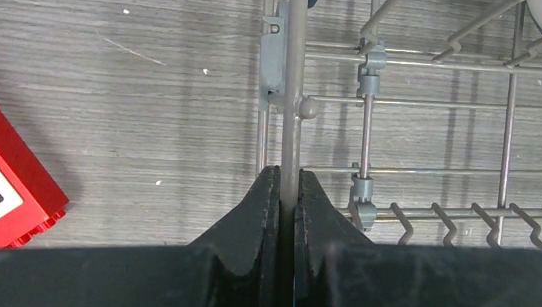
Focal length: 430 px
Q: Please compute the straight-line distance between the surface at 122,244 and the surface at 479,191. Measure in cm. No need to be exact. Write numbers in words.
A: twenty-four centimetres
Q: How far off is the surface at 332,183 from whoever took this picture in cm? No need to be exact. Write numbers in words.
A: twenty-eight centimetres
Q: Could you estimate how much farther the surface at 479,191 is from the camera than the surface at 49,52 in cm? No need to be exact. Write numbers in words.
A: five centimetres
